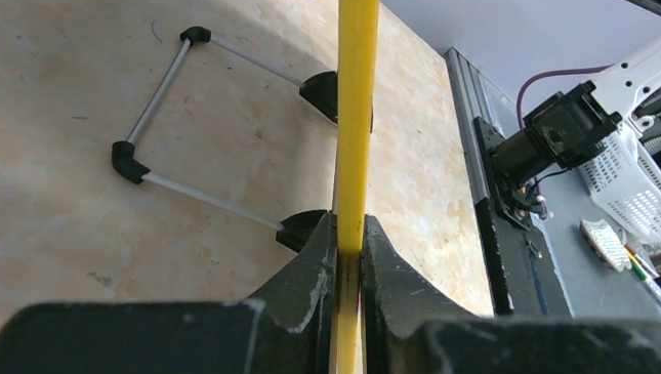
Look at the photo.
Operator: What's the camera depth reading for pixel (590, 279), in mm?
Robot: 600 millimeters
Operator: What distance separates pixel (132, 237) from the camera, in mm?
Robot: 220 millimeters
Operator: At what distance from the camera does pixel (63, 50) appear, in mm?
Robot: 250 millimeters
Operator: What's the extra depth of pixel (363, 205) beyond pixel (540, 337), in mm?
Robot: 70 millimeters
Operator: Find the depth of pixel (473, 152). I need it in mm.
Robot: 574 millimeters
